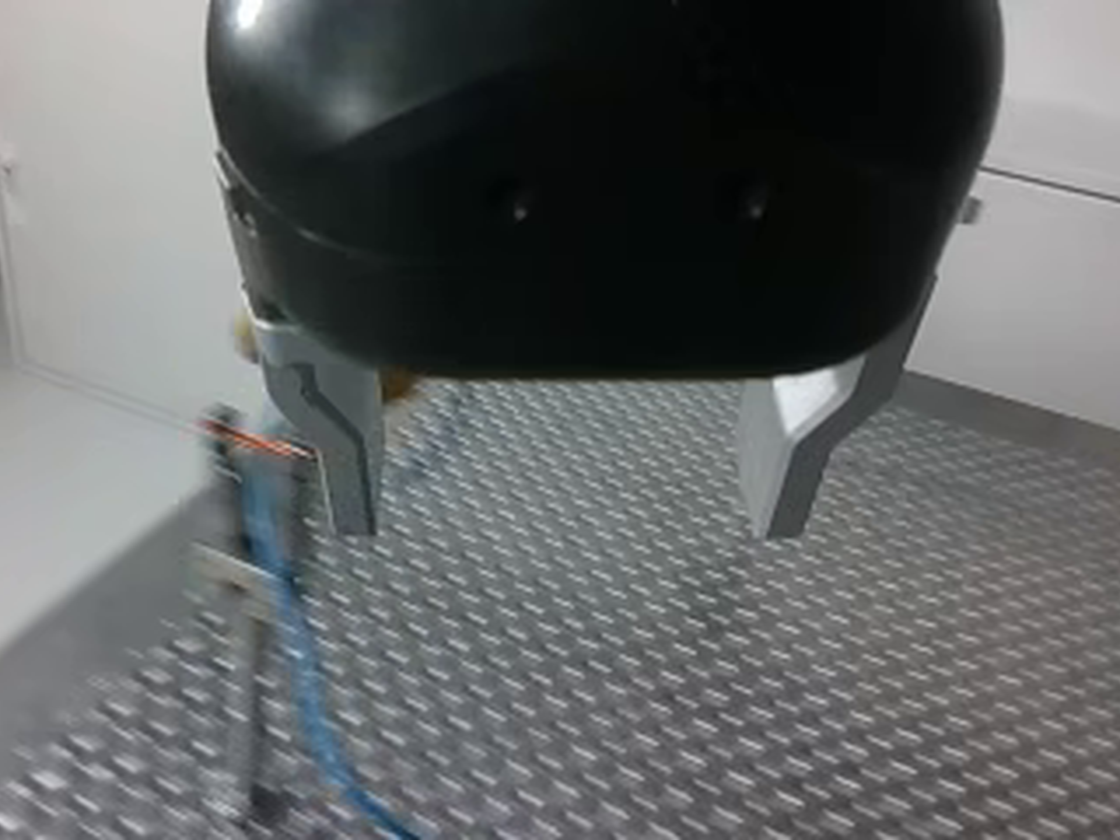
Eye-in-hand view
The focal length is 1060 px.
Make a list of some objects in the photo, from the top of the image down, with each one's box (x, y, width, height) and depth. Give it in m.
blue hose: [388, 382, 88, 104], 0.603 m
metal stand: [192, 438, 116, 388], 0.317 m

